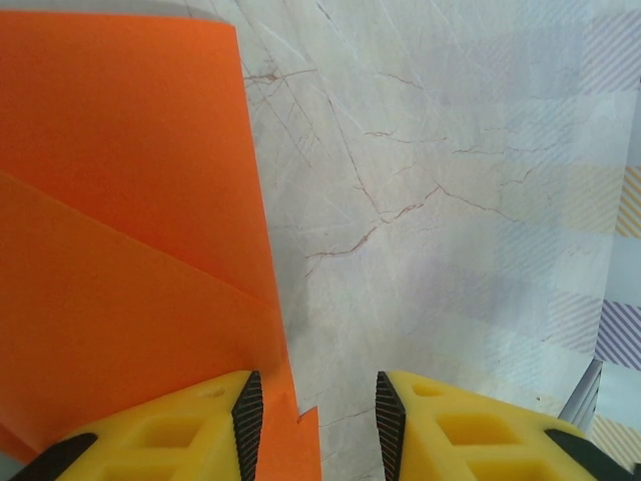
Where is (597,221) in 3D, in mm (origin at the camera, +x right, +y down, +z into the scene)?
(263, -19, 362)

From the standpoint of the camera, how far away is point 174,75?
7.1 cm

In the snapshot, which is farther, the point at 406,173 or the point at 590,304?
the point at 590,304

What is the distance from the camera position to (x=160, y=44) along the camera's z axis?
2.69 inches

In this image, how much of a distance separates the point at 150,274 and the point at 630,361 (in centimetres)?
64.7

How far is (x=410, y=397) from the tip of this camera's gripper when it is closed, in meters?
0.026

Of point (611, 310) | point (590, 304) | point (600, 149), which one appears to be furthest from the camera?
point (611, 310)

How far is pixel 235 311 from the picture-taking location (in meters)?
0.088

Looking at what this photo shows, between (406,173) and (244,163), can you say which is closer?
(244,163)

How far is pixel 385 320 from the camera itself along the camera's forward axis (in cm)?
13.4

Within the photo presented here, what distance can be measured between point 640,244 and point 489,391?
0.405 m

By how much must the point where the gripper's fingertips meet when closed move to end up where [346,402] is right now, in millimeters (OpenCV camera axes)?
(9, 16, 33)

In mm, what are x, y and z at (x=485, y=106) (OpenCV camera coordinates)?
(71, -56, 162)

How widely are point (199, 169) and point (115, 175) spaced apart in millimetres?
16

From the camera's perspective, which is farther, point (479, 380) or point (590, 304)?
point (590, 304)

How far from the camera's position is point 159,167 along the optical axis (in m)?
0.071

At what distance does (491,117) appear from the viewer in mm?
168

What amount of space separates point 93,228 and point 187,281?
20 millimetres

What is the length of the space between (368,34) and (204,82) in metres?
0.054

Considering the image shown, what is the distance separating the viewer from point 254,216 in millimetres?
88

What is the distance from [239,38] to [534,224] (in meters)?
0.213

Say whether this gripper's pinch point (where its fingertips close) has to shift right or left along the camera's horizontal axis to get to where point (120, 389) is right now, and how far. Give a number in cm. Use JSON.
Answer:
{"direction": "left", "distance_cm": 3.7}

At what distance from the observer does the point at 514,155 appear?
193mm

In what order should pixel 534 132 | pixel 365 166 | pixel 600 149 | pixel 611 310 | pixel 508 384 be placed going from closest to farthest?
1. pixel 365 166
2. pixel 534 132
3. pixel 508 384
4. pixel 600 149
5. pixel 611 310

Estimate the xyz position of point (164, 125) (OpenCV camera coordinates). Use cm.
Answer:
(-2.7, -2.1, 7.0)

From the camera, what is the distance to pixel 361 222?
0.384 feet

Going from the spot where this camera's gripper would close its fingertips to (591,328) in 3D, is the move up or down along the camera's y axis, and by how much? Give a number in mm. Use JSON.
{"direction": "down", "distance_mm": 61}
